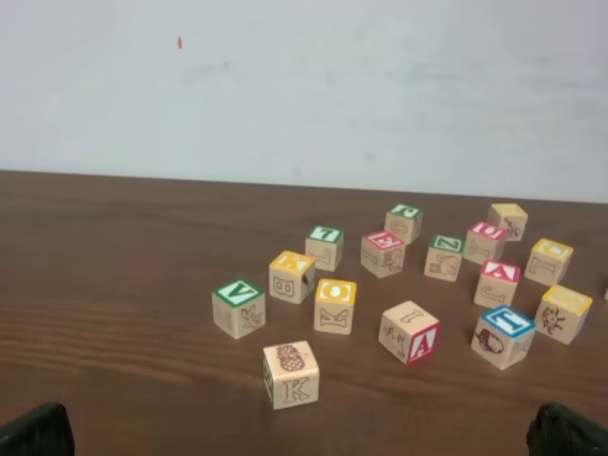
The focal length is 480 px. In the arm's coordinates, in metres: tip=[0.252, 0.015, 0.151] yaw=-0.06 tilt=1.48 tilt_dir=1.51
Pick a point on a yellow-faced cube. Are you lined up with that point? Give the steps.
Yellow-faced cube: at (333, 307)
Going straight down, the gripper lands: below the picture
Error right in the picture ≈ 0.031 m
Error up in the picture ≈ 0.226 m
Picture right, in the arm's axes = (cos(yaw), sin(yaw)) = (cos(-0.06), sin(-0.06)) = (0.998, -0.060)
Picture up, in the arm's axes = (-sin(yaw), cos(yaw)) = (0.060, 0.998)
Move = error right * picture right + error up * picture up = 0.031 * (0.998, -0.060) + 0.226 * (0.060, 0.998) = (0.044, 0.224) m
Goal = tip + move = (0.252, 0.015) + (0.044, 0.224) = (0.296, 0.239) m
Distance to move = sqrt(0.044^2 + 0.224^2) = 0.228 m
Lined up (within 0.02 m)? 0.228 >= 0.02, so no
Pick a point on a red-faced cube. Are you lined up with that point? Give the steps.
Red-faced cube: at (500, 276)
Going straight down, the gripper lands: below the picture
Error right in the picture ≈ 0.171 m
Error up in the picture ≈ 0.266 m
Picture right, in the arm's axes = (cos(yaw), sin(yaw)) = (cos(-0.06), sin(-0.06)) = (0.998, -0.060)
Picture up, in the arm's axes = (-sin(yaw), cos(yaw)) = (0.060, 0.998)
Move = error right * picture right + error up * picture up = 0.171 * (0.998, -0.060) + 0.266 * (0.060, 0.998) = (0.187, 0.255) m
Goal = tip + move = (0.252, 0.015) + (0.187, 0.255) = (0.439, 0.270) m
Distance to move = sqrt(0.187^2 + 0.255^2) = 0.316 m
Lined up (within 0.02 m)? 0.316 >= 0.02, so no
